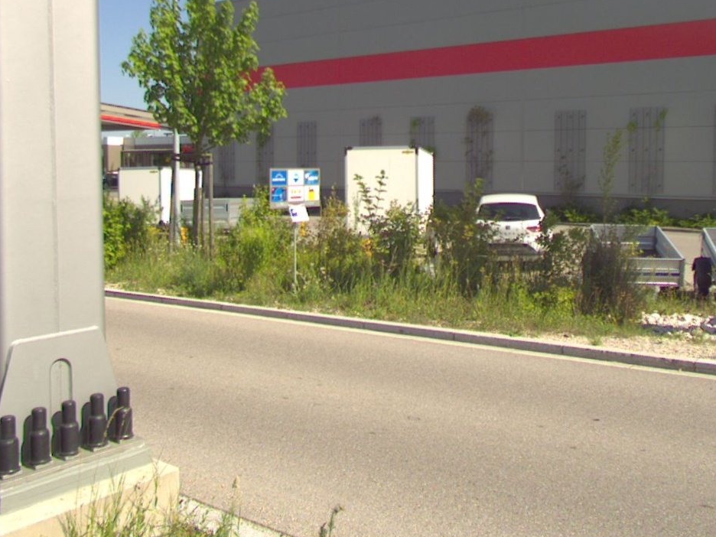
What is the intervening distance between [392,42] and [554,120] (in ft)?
23.6

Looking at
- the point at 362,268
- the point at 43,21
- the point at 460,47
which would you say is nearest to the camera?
the point at 43,21

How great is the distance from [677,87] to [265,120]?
46.0 ft

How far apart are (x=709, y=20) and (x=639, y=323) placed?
16926mm

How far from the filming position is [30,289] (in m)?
12.1

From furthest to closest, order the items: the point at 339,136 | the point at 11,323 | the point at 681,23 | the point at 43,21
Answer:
the point at 339,136, the point at 681,23, the point at 11,323, the point at 43,21

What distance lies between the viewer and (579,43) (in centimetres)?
2363

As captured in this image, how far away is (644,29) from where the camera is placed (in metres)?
22.3

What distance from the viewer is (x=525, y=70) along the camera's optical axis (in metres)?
24.8

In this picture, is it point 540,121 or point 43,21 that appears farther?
point 540,121

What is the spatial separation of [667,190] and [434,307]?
640 inches

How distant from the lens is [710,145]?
21627 millimetres

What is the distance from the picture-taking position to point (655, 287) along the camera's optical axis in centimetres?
912

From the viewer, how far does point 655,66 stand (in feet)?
73.2

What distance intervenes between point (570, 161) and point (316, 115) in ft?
36.0

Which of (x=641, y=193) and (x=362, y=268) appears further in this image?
(x=641, y=193)

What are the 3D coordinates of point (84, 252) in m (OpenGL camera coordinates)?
(-1.18, 0.07, -3.32)

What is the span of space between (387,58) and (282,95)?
15.5 meters

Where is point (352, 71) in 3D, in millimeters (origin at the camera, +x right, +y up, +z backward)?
(-210, 7490, -29298)

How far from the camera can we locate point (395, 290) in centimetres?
940

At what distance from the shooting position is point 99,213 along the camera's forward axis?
342cm

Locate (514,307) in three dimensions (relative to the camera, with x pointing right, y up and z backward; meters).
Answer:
(1.68, -0.39, -8.22)

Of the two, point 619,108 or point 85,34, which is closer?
point 85,34
